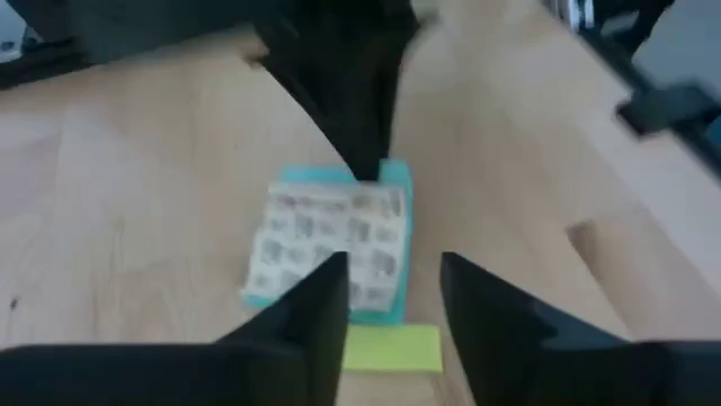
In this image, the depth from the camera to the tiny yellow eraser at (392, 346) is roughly 6.5 inches.
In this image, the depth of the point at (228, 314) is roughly 7.2 inches.
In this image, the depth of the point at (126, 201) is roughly 8.8 inches.
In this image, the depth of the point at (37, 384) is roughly 1.4 inches.
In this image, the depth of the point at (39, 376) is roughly 1.4 inches.
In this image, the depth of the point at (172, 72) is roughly 11.1 inches.
